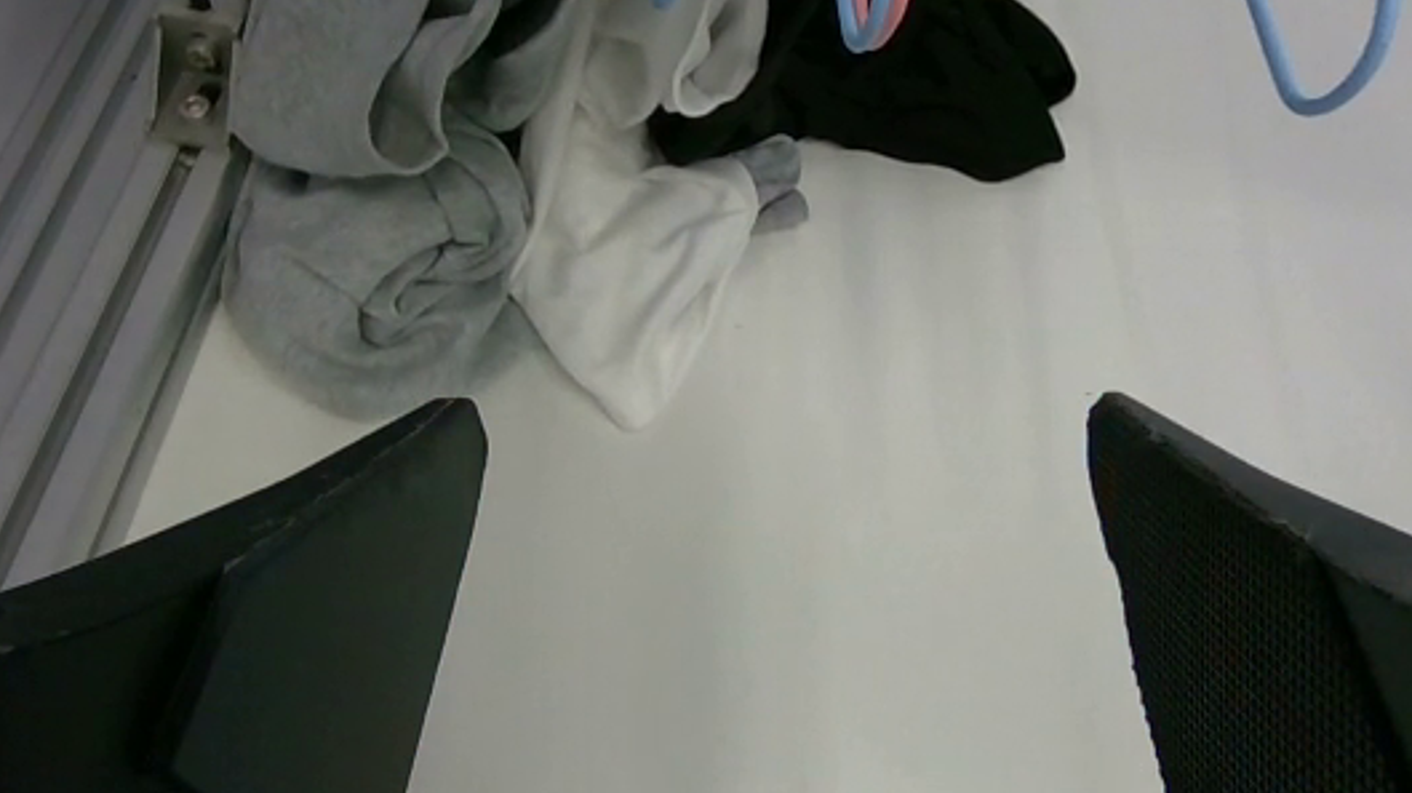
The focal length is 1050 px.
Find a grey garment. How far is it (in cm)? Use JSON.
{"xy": [361, 284], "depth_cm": 41.2}
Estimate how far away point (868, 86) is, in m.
0.555
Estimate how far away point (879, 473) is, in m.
0.469
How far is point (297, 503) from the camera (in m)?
0.102
